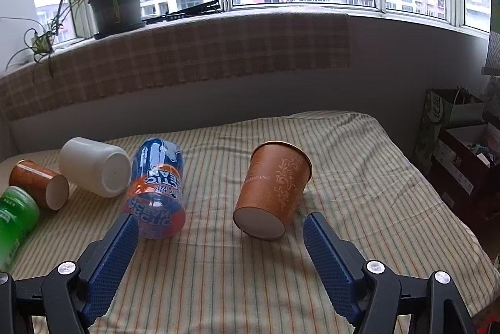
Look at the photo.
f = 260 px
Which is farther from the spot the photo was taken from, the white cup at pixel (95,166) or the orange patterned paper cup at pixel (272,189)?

The white cup

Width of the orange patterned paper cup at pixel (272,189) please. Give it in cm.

5.7 cm

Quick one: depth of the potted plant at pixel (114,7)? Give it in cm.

52.1 cm

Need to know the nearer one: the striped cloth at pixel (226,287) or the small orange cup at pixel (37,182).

The striped cloth

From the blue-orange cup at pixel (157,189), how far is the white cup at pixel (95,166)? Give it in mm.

110 mm

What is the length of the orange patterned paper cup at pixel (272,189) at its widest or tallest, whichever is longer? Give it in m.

0.099 m

